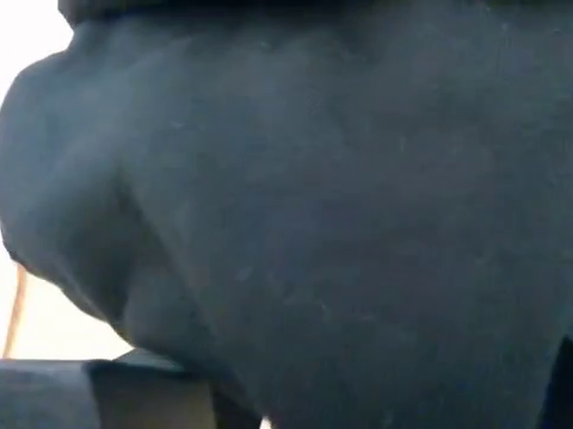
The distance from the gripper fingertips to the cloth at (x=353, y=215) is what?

~0.055 meters.

